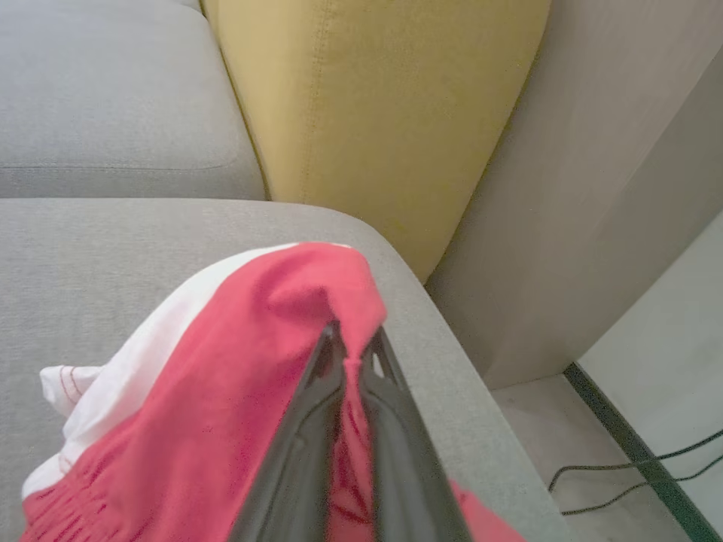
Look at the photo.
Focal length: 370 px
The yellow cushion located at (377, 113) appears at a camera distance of 452 mm.
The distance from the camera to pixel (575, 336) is 625 mm.
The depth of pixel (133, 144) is 467 mm.
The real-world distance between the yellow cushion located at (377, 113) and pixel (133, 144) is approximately 307 mm.
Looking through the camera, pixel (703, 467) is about 531 mm away.
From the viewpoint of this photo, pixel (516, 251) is 538 mm away.
